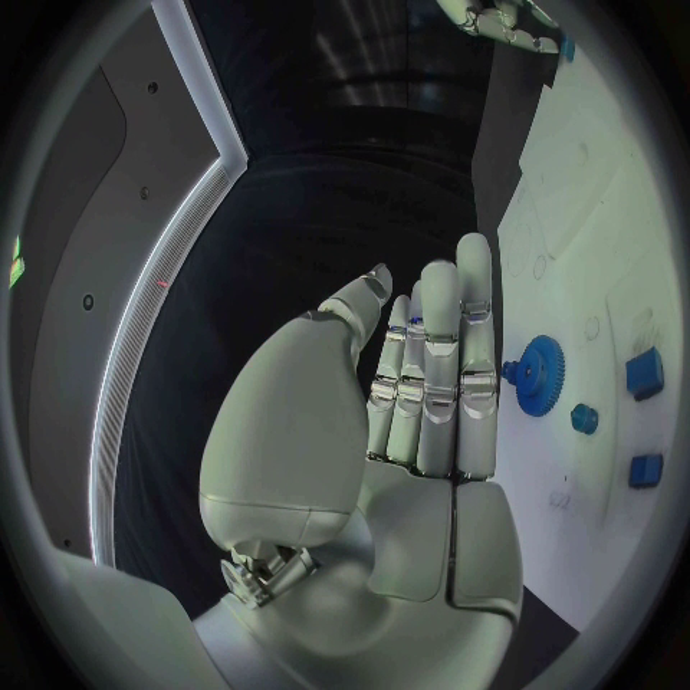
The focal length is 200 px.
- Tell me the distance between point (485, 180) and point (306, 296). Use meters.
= 0.672
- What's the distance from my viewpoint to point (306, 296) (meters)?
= 0.767
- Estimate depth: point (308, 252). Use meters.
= 0.828
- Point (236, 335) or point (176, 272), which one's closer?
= point (236, 335)
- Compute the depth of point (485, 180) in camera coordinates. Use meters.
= 0.324
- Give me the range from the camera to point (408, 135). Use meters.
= 0.823
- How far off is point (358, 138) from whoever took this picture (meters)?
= 0.942
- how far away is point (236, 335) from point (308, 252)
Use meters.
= 0.438
